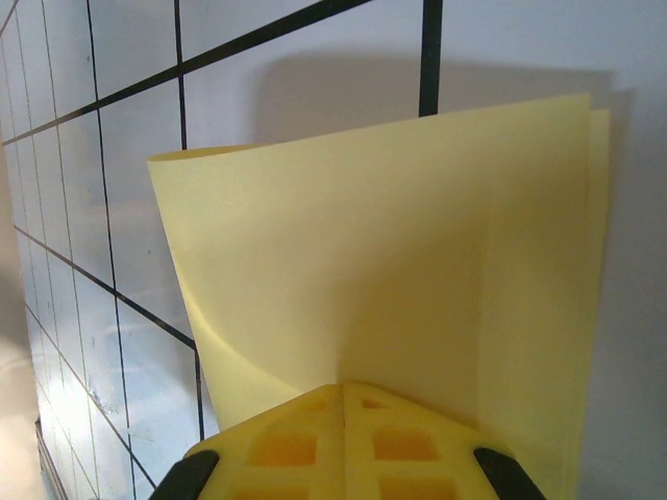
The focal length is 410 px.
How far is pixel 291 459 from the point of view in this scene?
0.234ft

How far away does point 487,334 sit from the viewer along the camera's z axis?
67 mm

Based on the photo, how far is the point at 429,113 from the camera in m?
0.07

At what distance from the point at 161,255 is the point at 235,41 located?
0.310 feet

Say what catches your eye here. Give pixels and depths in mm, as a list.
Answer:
- yellow paper (396,260): 75 mm

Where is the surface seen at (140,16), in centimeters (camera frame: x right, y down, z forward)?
(-7.5, -9.2, 15.8)

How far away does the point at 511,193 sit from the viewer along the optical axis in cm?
6.0

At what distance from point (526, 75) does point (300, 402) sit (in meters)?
0.07

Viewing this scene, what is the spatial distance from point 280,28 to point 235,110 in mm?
28

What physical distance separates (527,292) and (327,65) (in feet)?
0.20

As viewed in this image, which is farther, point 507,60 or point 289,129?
point 289,129

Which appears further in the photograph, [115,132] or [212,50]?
[115,132]

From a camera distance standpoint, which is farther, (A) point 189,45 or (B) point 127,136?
(B) point 127,136

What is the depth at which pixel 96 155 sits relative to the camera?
0.22 metres

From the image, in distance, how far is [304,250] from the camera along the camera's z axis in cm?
9.0

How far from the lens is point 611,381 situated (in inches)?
2.24

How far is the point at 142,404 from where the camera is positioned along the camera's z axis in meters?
0.22

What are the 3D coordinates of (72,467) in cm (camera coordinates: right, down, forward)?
(-27.0, 22.0, 42.2)
